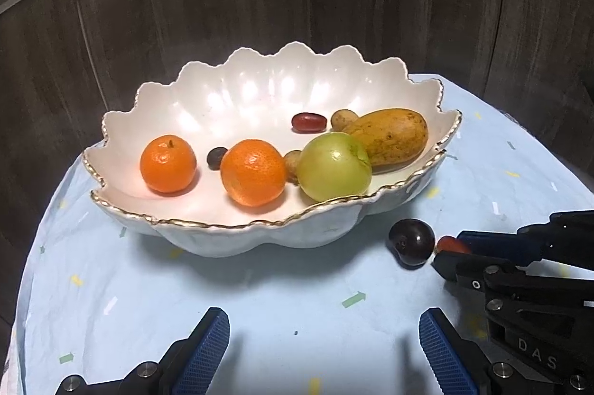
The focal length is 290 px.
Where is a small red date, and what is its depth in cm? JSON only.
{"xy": [304, 122], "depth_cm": 24.8}
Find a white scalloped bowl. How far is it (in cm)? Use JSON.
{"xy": [249, 96], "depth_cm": 28.3}
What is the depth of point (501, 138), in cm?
26.9
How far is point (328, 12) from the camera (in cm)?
46.0
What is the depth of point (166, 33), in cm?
31.4
